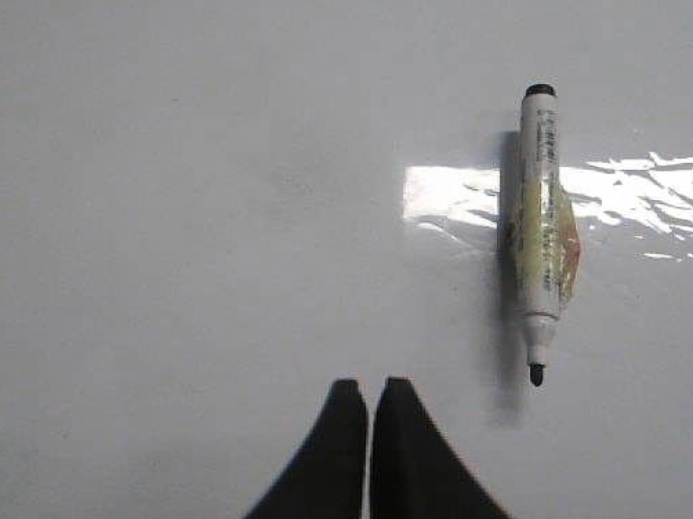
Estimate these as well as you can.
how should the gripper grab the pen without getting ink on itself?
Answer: by the barrel, avoiding the tip
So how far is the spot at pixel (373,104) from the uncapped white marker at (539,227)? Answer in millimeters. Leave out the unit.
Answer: 100
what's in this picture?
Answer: an uncapped marker is held against a shiny pale surface by something sticky-looking, with the dark tips of a gripper at the bottom edge.
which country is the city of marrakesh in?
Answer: morocco
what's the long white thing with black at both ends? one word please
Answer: marker
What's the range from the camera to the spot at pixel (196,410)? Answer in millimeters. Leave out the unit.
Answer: 261
